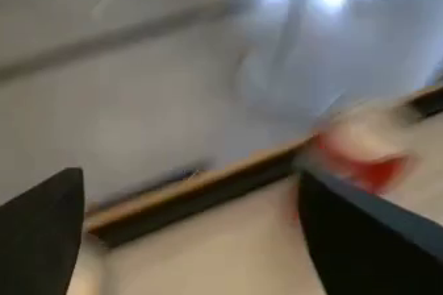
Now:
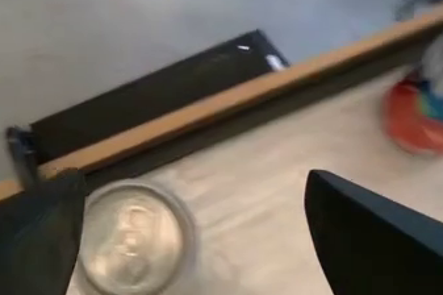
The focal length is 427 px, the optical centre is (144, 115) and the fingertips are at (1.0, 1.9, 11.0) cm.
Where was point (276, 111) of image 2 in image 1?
[210, 200]
